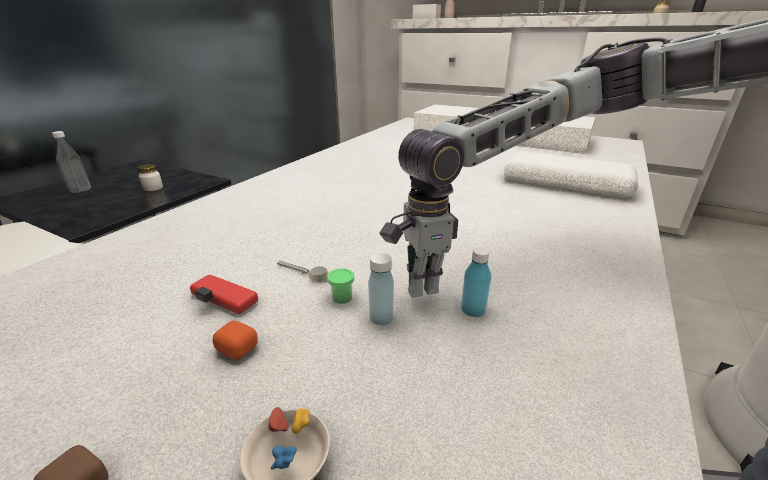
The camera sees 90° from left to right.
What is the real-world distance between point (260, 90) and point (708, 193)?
3.247 meters

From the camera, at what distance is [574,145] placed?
154.3 centimetres

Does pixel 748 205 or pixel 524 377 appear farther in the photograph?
pixel 748 205

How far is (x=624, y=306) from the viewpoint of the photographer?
2.235 feet

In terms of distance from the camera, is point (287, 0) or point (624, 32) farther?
point (287, 0)

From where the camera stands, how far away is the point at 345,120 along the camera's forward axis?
360.1cm

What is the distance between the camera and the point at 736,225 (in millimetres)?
2671

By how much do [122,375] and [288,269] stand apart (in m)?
0.330

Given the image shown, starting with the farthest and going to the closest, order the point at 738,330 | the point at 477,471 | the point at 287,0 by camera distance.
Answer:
1. the point at 287,0
2. the point at 738,330
3. the point at 477,471

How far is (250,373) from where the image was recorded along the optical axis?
550 millimetres

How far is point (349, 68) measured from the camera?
136.74 inches

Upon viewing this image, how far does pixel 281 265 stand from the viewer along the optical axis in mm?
801

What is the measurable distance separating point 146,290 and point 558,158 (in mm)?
1196

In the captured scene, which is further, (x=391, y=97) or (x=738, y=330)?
(x=391, y=97)

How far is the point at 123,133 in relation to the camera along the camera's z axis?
1.916 m

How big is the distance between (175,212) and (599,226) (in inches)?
43.99

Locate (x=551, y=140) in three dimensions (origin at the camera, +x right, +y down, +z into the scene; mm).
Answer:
(690, -410, 1576)

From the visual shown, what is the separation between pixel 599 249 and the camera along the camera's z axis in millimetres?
860

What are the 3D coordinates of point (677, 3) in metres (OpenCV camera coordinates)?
(1.853, -1.493, 2.417)

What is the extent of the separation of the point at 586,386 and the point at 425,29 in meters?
2.789

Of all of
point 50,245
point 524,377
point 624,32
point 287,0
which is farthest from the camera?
point 287,0

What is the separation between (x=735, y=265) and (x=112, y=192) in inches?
124.97

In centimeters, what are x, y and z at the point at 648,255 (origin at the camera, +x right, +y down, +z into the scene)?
(57.8, 3.4, 83.6)
